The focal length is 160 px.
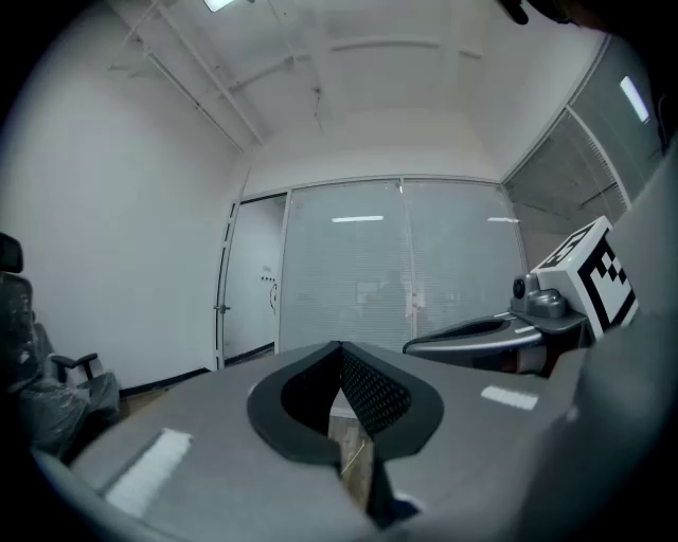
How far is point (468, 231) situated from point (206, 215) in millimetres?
2808

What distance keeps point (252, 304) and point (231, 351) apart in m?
0.916

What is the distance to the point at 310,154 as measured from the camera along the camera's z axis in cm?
161.1

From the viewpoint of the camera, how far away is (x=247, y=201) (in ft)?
5.590

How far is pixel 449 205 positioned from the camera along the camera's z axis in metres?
1.252

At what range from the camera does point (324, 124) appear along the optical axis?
1604 mm

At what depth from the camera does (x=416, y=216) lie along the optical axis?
51.05 inches

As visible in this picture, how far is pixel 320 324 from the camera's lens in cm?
132.4

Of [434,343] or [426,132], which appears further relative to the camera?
[426,132]

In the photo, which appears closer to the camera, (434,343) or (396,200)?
(434,343)

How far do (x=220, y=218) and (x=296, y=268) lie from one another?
1337 millimetres

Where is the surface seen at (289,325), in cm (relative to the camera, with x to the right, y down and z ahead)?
(-46.4, 51.0, 137.7)

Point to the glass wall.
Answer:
(403, 266)

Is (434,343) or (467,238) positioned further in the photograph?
(467,238)

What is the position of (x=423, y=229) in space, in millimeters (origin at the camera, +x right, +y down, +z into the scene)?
(712, -351, 1270)

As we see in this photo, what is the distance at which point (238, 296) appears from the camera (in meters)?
1.574

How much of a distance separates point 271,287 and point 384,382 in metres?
1.644

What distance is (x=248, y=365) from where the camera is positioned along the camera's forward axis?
0.235ft
